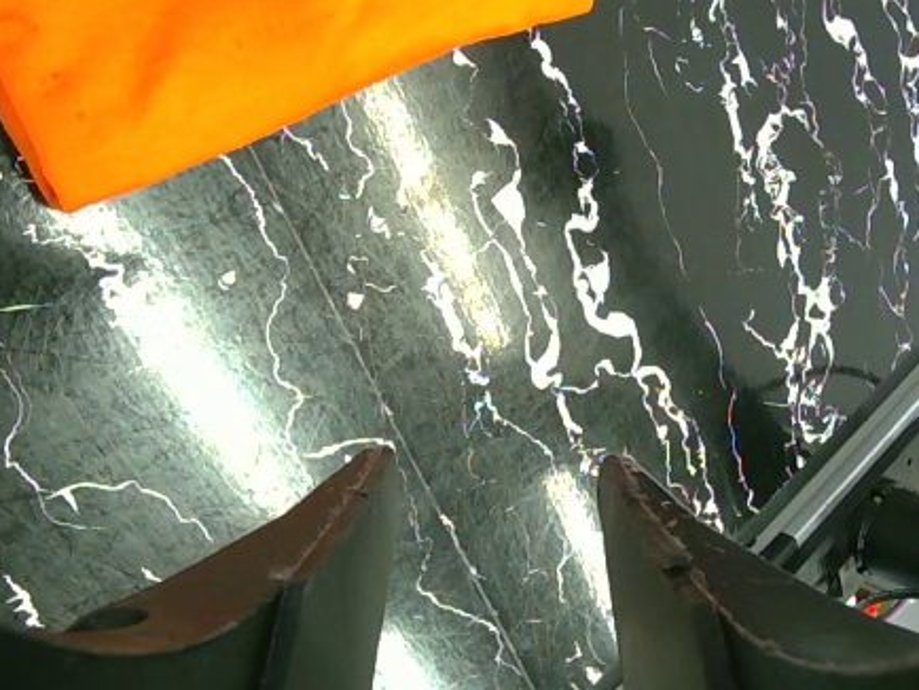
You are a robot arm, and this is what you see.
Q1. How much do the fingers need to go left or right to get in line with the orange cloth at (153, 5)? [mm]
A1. 98 millimeters to the left

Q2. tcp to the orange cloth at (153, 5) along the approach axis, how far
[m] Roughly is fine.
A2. 0.14 meters

